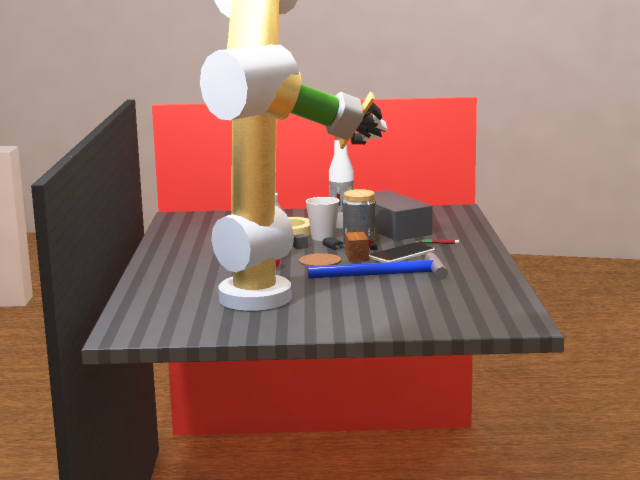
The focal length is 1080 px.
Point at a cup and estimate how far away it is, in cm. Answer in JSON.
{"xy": [322, 217], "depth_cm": 251.3}
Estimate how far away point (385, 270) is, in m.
2.257
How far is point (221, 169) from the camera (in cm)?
292.6
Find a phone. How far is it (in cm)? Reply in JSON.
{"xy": [401, 253], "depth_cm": 239.1}
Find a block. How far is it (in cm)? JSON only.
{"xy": [356, 246], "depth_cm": 235.7}
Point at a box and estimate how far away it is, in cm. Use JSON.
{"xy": [402, 216], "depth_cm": 251.5}
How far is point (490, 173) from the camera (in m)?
4.769
